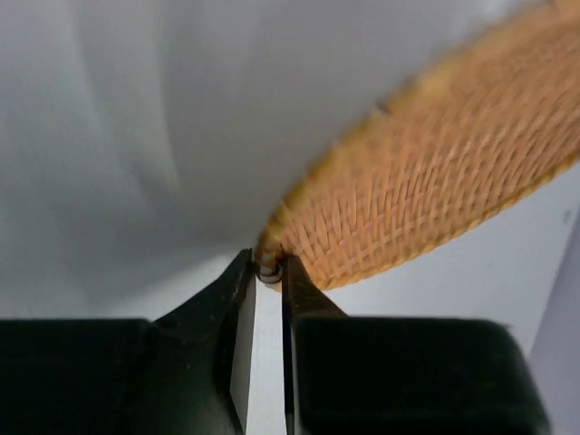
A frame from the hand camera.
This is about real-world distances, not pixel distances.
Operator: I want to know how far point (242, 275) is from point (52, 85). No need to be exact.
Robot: 8 centimeters
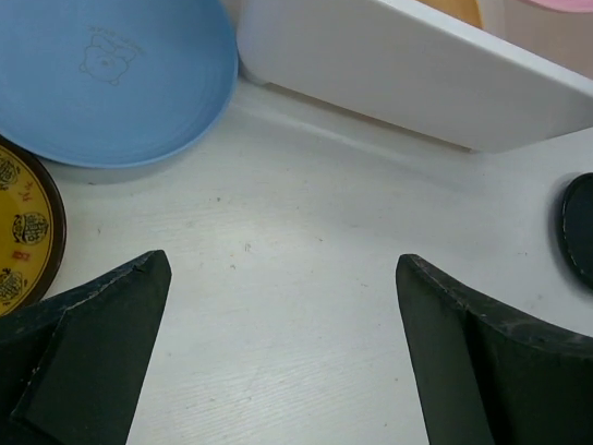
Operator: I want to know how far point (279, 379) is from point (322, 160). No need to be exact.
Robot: 19 centimeters
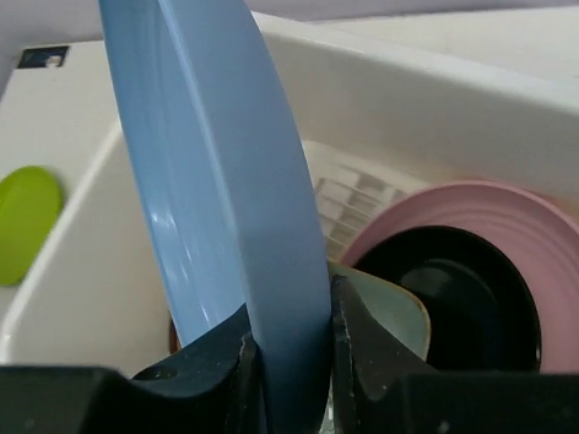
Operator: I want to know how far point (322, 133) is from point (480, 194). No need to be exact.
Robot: 15 centimeters
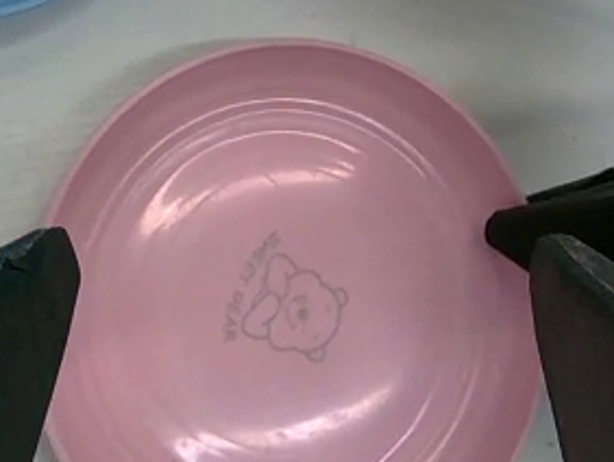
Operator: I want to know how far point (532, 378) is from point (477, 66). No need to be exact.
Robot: 13 centimeters
